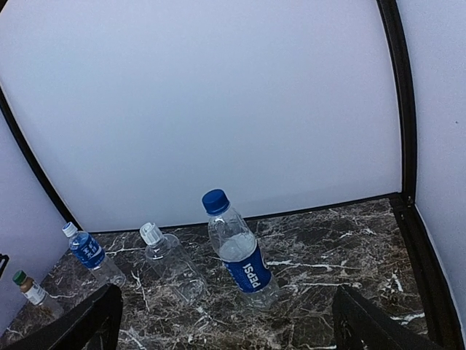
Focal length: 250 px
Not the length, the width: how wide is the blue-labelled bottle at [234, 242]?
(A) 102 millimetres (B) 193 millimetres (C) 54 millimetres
C
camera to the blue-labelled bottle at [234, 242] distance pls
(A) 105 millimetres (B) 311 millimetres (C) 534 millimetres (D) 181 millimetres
B
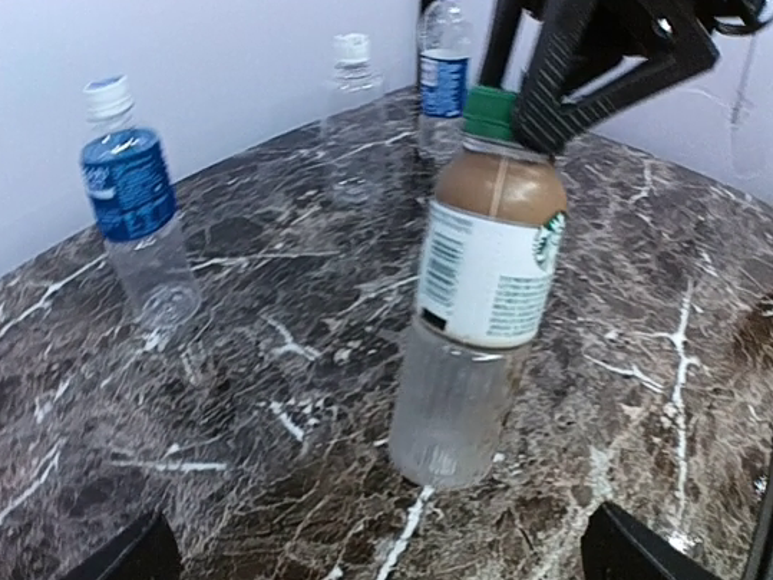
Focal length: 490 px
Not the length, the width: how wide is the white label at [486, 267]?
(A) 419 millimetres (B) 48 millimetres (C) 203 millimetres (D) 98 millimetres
B
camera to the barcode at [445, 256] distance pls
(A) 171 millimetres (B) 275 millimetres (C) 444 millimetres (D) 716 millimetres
A
